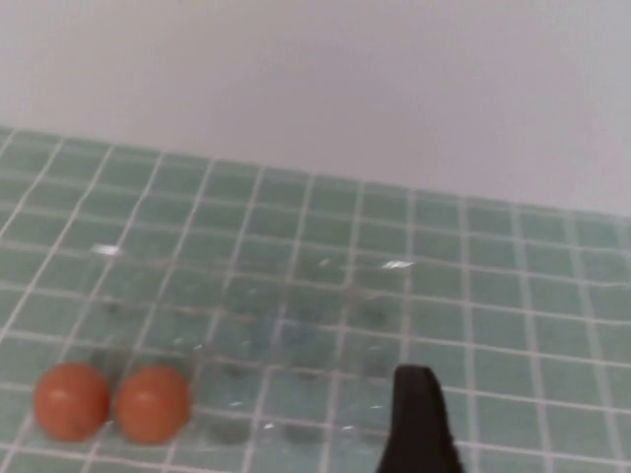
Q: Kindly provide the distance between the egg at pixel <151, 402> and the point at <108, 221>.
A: I get 189 millimeters.
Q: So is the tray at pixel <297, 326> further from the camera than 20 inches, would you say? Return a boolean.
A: false
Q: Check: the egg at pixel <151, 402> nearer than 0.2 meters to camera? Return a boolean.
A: false
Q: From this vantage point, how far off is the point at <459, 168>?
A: Around 534 millimeters.
